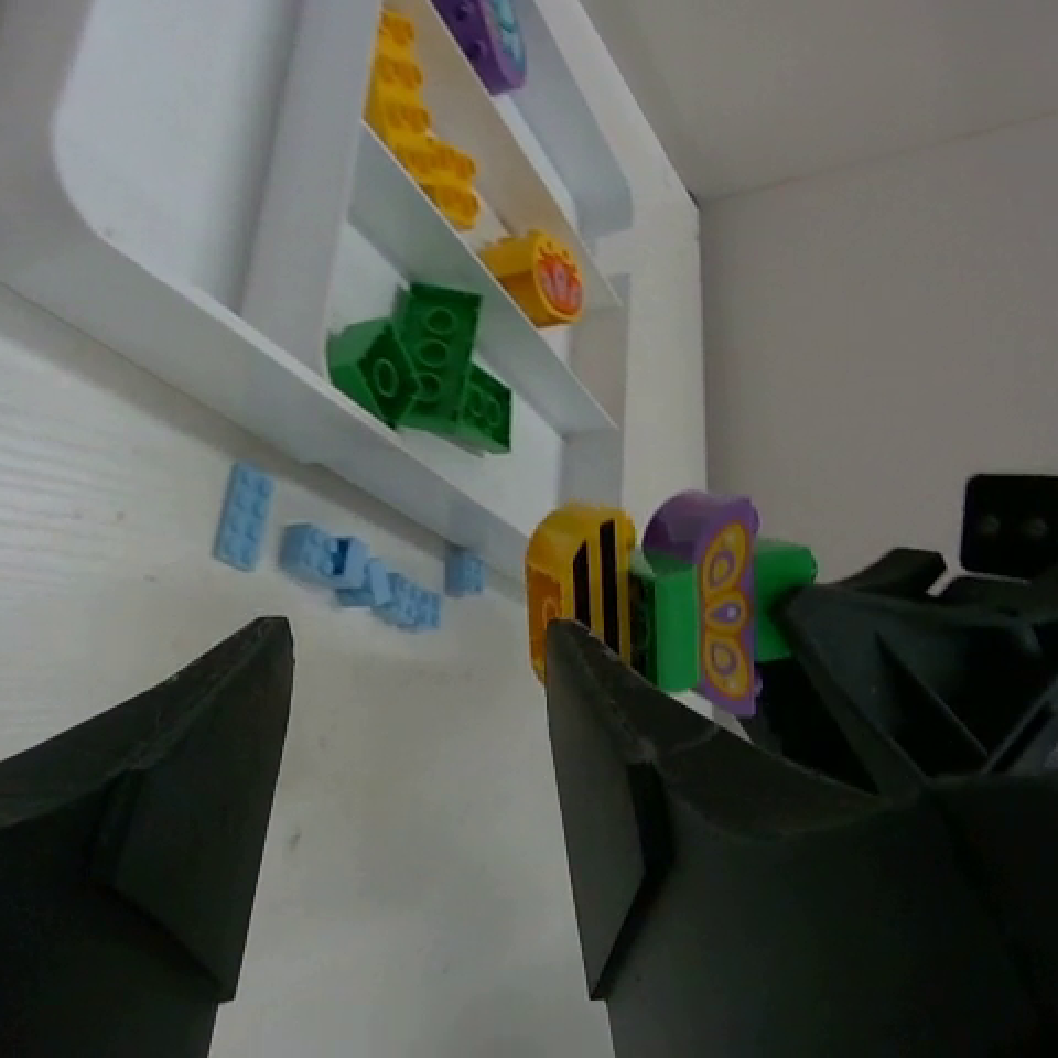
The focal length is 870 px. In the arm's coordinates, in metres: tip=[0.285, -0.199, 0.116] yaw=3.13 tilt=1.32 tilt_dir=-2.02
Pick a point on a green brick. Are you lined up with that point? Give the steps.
Green brick: pixel (662, 583)
Going straight down, the gripper lands at: (29, 654)
Gap right in the picture ≈ 0.094 m
Gap up in the picture ≈ 0.018 m
Picture right, in the arm's axes = (cos(yaw), sin(yaw)) = (cos(3.13), sin(3.13)) = (-1.000, 0.012)
Picture up, in the arm's axes = (-sin(yaw), cos(yaw)) = (-0.012, -1.000)
Move = gap right × picture right + gap up × picture up = 0.094 × (-1.000, 0.012) + 0.018 × (-0.012, -1.000) = (-0.094, -0.017) m
Goal = tip + move = (0.285, -0.199) + (-0.094, -0.017) = (0.191, -0.216) m
Length of the move = √((-0.094)² + (-0.017)²) = 0.096 m
Lined up (within 0.02 m)? 0.096 ≥ 0.02, so no
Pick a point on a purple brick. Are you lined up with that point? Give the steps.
Purple brick: pixel (706, 530)
Going straight down, the gripper lands at: (29, 654)
Gap right in the picture ≈ 0.108 m
Gap up in the picture ≈ 0.033 m
Picture right, in the arm's axes = (cos(yaw), sin(yaw)) = (cos(3.13), sin(3.13)) = (-1.000, 0.012)
Picture up, in the arm's axes = (-sin(yaw), cos(yaw)) = (-0.012, -1.000)
Move = gap right × picture right + gap up × picture up = 0.108 × (-1.000, 0.012) + 0.033 × (-0.012, -1.000) = (-0.108, -0.032) m
Goal = tip + move = (0.285, -0.199) + (-0.108, -0.032) = (0.177, -0.231) m
Length of the move = √((-0.108)² + (-0.032)²) = 0.113 m
Lined up (within 0.02 m)? 0.113 ≥ 0.02, so no
